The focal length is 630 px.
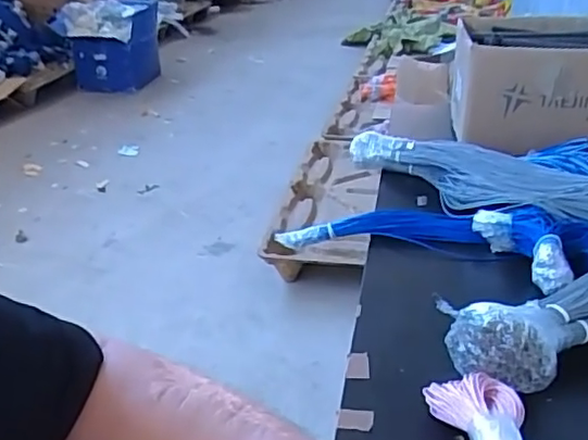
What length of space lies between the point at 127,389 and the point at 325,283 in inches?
65.42

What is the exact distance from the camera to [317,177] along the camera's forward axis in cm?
251.5

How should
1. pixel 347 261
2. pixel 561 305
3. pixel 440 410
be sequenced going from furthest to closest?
pixel 347 261 → pixel 561 305 → pixel 440 410

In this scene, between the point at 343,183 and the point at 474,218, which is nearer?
the point at 474,218

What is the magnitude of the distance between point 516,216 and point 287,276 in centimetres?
117.2

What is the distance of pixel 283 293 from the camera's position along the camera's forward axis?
202.4cm

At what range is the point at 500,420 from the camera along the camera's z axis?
569 millimetres

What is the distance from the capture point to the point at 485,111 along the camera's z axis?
4.300 feet

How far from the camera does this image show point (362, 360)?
74.0 centimetres

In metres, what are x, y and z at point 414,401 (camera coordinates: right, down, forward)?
(0.129, 0.194, 0.660)

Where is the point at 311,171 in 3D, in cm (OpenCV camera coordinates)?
(7.1, -19.4, 254.8)

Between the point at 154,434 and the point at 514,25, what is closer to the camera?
the point at 154,434

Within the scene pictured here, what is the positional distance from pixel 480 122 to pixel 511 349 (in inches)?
30.80

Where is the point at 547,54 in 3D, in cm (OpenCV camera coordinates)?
(48.0, -31.2, 119.5)

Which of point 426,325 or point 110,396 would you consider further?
point 426,325

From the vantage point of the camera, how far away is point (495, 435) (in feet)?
1.790

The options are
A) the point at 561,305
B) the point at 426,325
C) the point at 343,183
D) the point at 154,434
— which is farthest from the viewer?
the point at 343,183

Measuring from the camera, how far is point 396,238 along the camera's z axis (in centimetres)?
100.1

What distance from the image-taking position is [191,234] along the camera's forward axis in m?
2.295

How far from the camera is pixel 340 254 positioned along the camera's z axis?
6.357 feet

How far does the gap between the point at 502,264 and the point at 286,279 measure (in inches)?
45.45

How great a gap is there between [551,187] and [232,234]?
4.608 feet

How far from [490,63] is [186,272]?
1272mm
